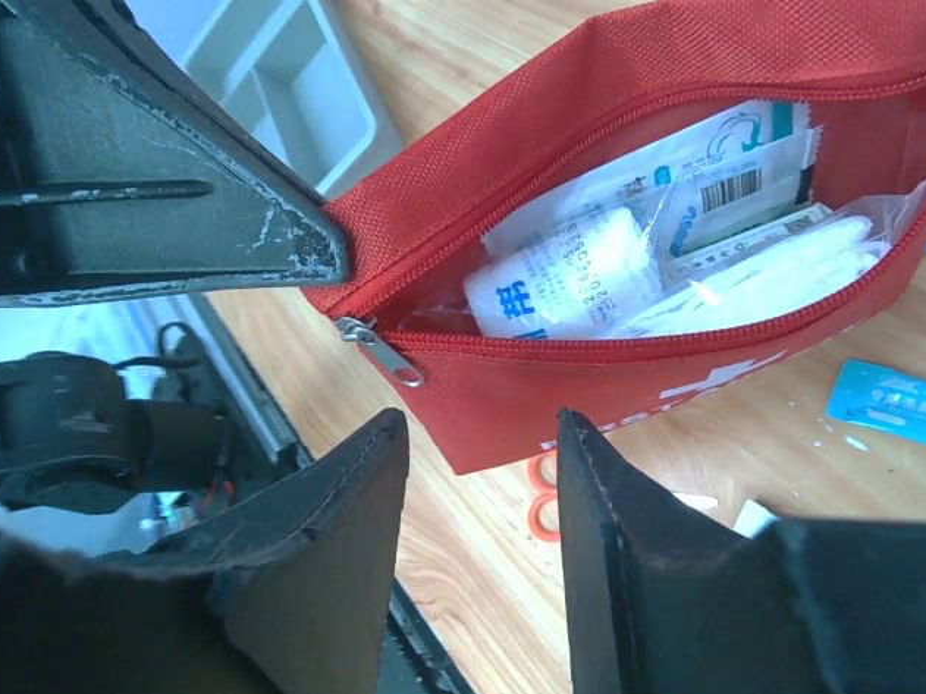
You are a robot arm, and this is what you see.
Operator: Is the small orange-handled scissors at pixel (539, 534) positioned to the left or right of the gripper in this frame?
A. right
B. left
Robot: A
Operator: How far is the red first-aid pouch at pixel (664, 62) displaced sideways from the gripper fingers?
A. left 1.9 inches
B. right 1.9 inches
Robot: B
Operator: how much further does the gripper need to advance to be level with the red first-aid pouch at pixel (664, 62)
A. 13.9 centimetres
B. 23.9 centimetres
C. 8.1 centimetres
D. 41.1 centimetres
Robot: C
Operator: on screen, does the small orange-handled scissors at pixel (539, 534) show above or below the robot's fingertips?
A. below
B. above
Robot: A
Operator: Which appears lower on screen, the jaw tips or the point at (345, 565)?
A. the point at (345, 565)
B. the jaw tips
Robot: A
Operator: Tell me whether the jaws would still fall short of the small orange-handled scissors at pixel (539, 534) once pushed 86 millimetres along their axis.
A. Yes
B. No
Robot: B
